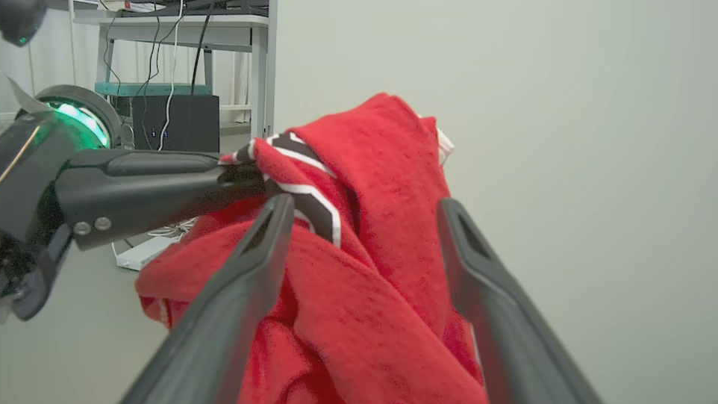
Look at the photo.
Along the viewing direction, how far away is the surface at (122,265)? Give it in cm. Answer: 119.7 centimeters
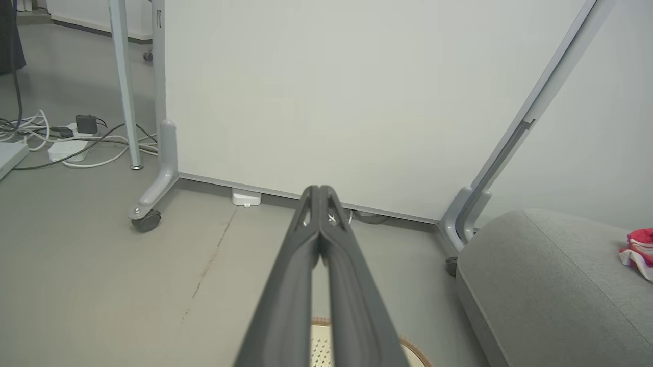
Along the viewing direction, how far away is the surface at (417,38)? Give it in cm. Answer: 61.5 centimeters
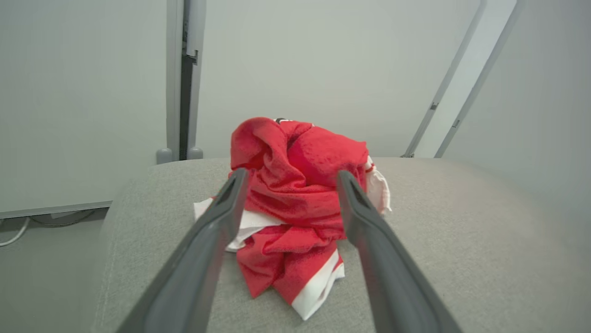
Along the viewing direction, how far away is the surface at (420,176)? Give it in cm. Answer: 50.5 centimeters
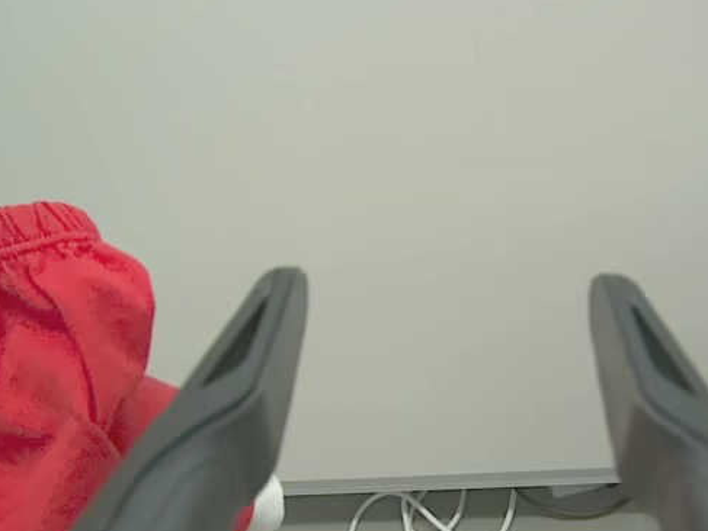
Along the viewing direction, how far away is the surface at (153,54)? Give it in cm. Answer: 72.3 centimeters
